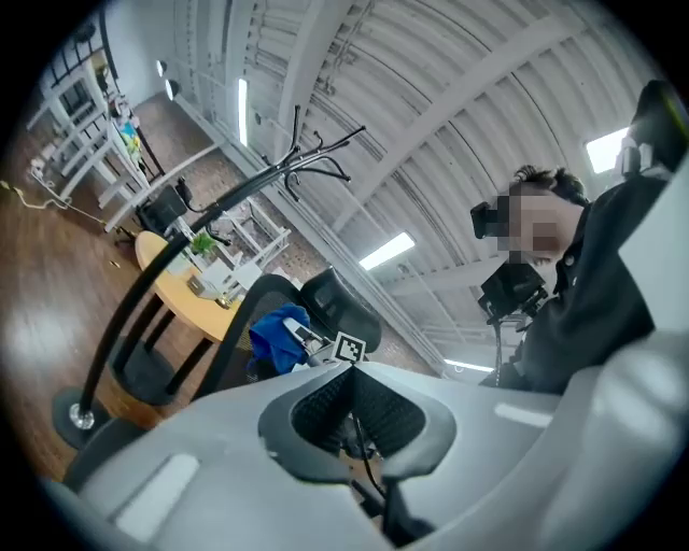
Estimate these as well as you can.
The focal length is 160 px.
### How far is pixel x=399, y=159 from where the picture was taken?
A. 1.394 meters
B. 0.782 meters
A

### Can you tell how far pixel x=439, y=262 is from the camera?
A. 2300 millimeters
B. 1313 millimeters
A

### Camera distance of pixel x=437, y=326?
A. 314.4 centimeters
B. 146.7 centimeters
A

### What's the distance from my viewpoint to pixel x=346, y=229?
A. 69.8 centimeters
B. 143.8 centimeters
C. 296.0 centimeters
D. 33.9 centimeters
C

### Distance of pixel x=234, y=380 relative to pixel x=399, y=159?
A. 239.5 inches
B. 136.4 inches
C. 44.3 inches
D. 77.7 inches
D

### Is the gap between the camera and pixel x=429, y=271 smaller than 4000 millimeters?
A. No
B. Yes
B

